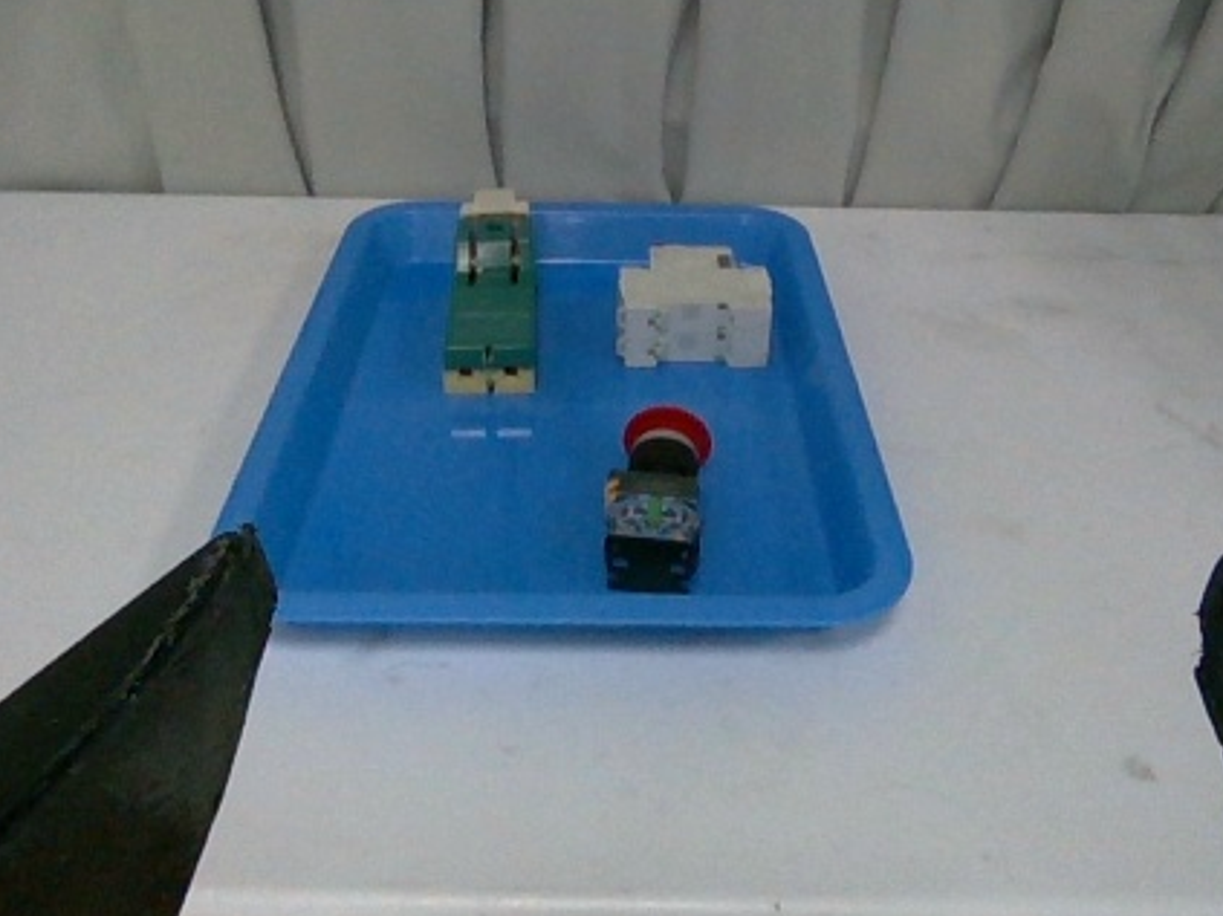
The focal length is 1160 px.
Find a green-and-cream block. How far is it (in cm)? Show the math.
Location: (492, 299)
Edges: (452, 293), (536, 293)
Size in pixels = 536 - 452 = 84 px
Physical size ≈ 4.2 cm
Depth = focal length × physical size / size in pixels = 1160 × 4.2 / 84 = 58.0 cm
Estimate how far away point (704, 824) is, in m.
0.367
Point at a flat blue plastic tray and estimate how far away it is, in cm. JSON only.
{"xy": [414, 515], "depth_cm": 49.0}
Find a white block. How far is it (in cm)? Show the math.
Location: (698, 310)
Edges: (620, 307), (770, 307)
Size in pixels = 770 - 620 = 150 px
Physical size ≈ 7.4 cm
Depth = focal length × physical size / size in pixels = 1160 × 7.4 / 150 = 57.2 cm
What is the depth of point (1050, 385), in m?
0.584
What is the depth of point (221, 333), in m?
0.608
